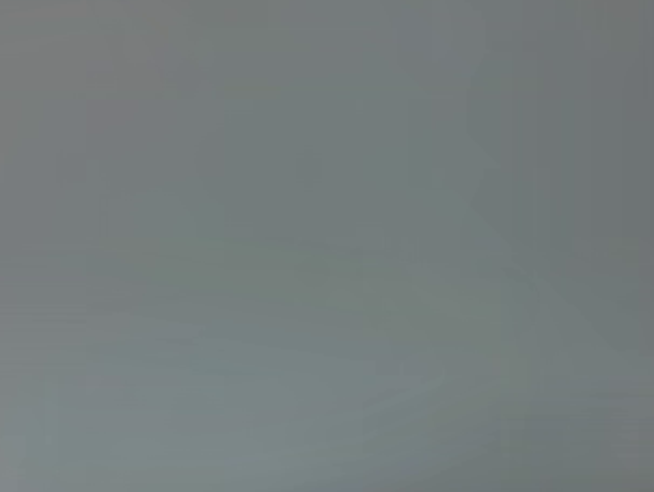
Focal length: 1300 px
Roughly how far is point <357, 152> from point <471, 367> in the actual scene? 3.7 cm
What's the distance to point <357, 152> from the camera position? 20.2 cm
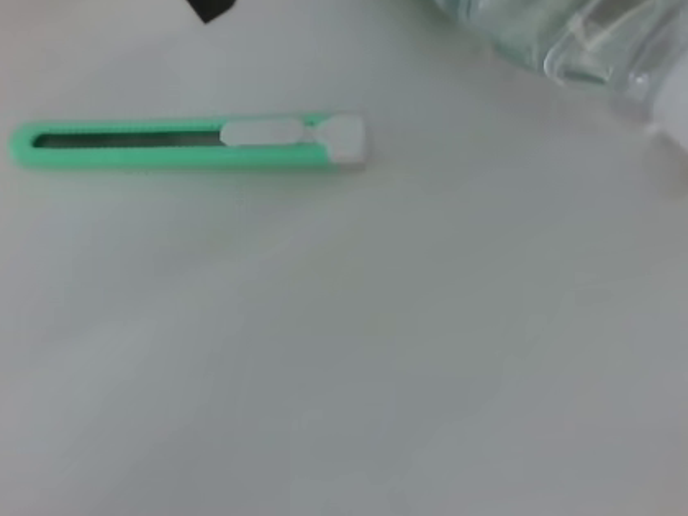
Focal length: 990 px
Roughly how far is the green art knife at <187, 143> from point <380, 236> in the actual scene? 7.4 cm
What's the distance to the green art knife at <187, 143> from the camera position? 33.2 cm
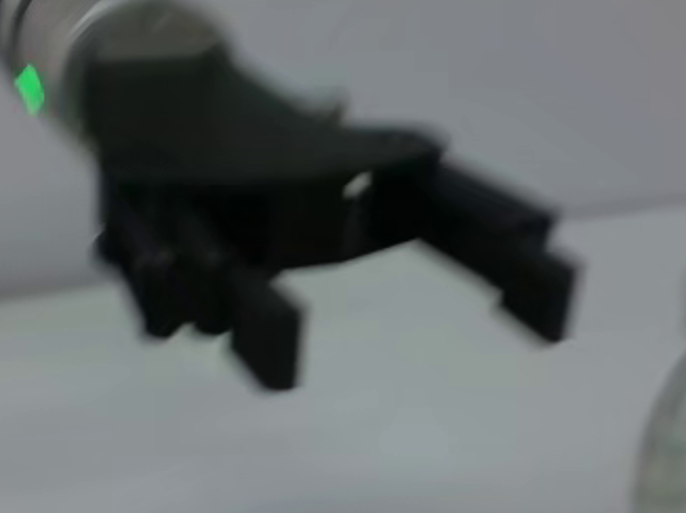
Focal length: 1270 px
Roughly how far is point <219, 415> from point <297, 146> in the actual scene? 29.4 cm
What's the distance to point <655, 131> from the camera position? 84.8 cm
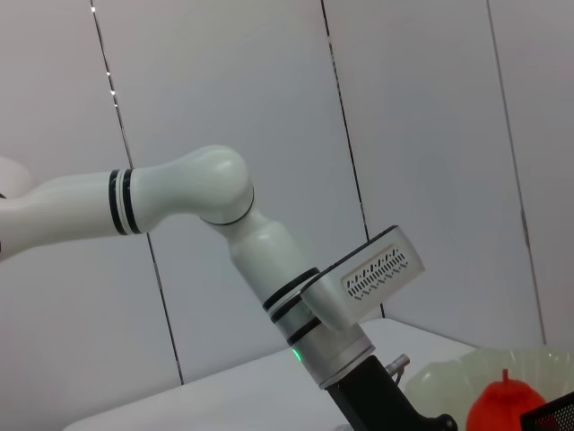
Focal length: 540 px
Roughly how far is the fruit plate at <448, 382> from point <13, 35> in the actual scene? 78.5 cm
What's the distance to the orange at <504, 409> from the camera position? 52.6 cm
